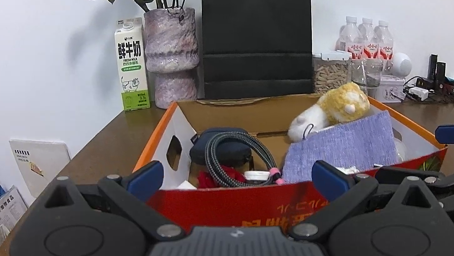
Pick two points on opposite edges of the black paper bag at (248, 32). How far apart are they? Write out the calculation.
Real size ≈ 25.7 cm
Edge pixels: (200, 35), (312, 30)
Size in pixels = √((312 − 200)² + (35 − 30)²) = 112 px
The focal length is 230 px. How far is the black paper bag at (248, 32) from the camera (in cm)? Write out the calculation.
Distance = focal length × real size ÷ size in pixels = 230 × 25.7 ÷ 112 = 52.8 cm
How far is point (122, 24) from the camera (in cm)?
52.4
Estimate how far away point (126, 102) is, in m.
0.557
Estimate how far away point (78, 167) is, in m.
0.304
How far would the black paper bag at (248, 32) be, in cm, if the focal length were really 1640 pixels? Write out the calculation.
Distance = focal length × real size ÷ size in pixels = 1640 × 25.7 ÷ 112 = 376.3 cm
